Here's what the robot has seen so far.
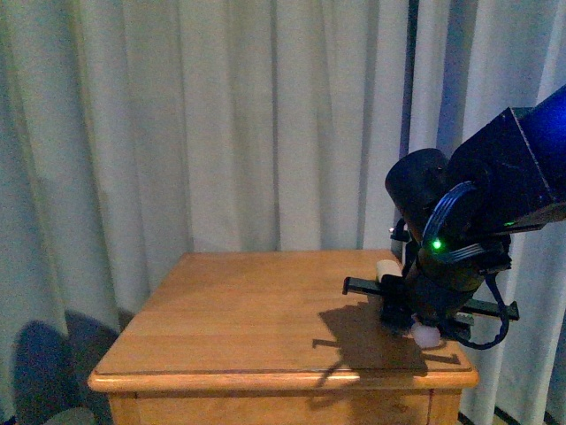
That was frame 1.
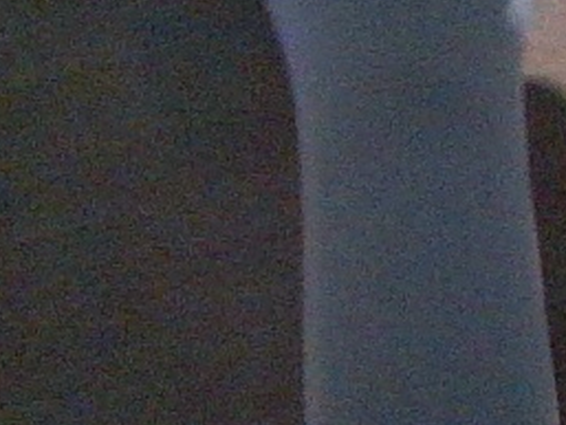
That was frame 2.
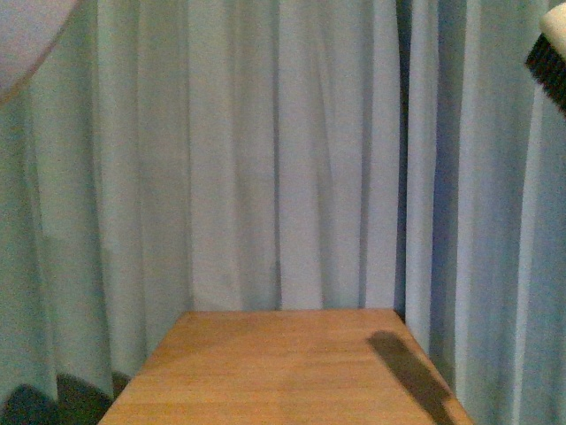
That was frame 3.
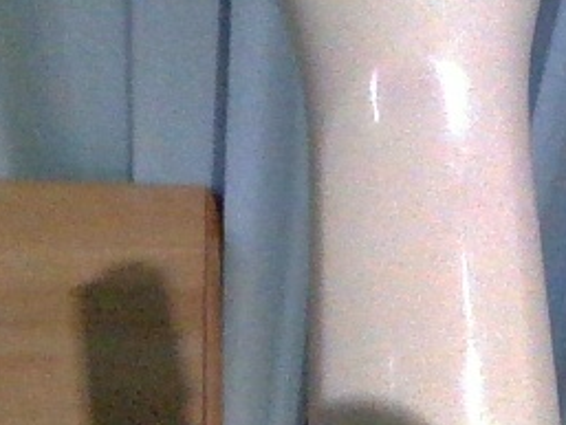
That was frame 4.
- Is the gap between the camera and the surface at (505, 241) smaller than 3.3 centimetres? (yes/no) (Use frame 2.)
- No.
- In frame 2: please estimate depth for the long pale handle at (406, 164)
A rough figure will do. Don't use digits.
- Eight centimetres.
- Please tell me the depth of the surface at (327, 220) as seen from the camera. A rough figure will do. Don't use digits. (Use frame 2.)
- Eight centimetres.
